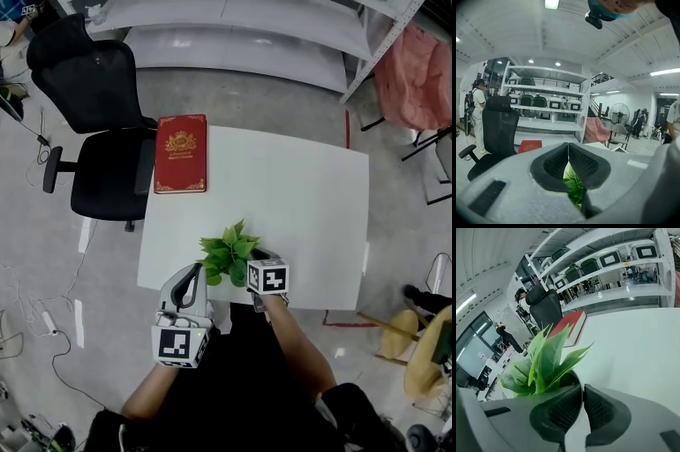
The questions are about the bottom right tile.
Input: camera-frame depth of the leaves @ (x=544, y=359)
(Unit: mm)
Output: The leaves @ (x=544, y=359) is at a depth of 119mm.
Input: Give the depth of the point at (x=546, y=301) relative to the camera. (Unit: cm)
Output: The distance between the lens and the point at (x=546, y=301) is 77.1cm.
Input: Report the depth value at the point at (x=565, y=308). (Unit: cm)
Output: The point at (x=565, y=308) lies at roughly 161.0cm from the camera.
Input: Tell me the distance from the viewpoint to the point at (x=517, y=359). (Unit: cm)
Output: From the viewpoint of this photo, the point at (x=517, y=359) is 272.7cm away.
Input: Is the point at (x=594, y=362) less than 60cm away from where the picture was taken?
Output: Yes.
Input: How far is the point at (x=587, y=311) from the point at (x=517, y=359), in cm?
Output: The distance of the point at (x=587, y=311) from the point at (x=517, y=359) is about 287.1cm.
